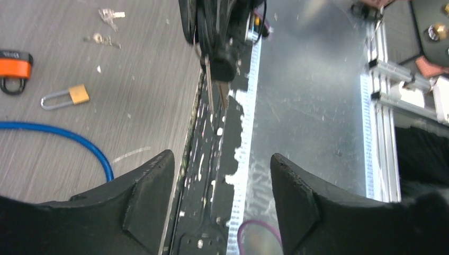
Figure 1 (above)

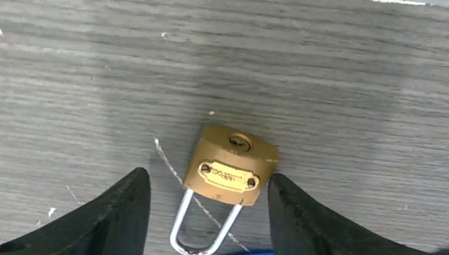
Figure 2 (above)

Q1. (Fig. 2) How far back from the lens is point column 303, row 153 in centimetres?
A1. roughly 14.5cm

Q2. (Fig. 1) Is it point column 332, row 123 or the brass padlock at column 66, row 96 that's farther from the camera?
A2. point column 332, row 123

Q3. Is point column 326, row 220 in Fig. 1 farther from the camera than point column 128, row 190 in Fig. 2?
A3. nope

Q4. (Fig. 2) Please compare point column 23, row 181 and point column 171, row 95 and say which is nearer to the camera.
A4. point column 171, row 95

